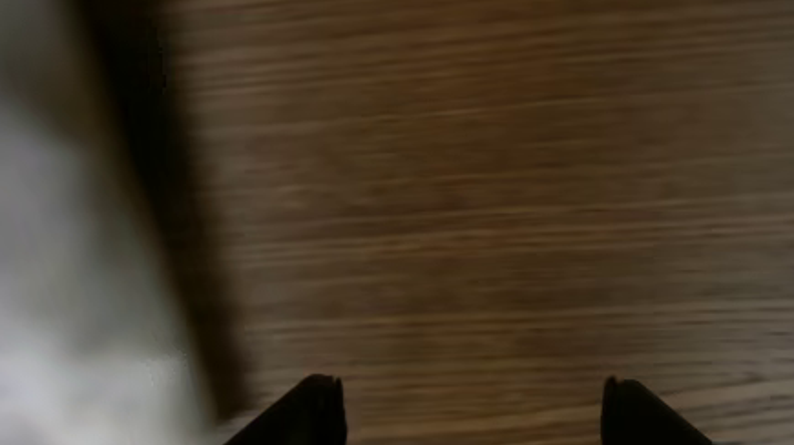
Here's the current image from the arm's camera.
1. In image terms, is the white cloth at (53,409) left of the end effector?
Yes.
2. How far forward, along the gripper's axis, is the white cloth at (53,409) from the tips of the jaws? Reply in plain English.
Only counting the approach direction, the white cloth at (53,409) is forward of the fingertip plane by 0.037 metres.
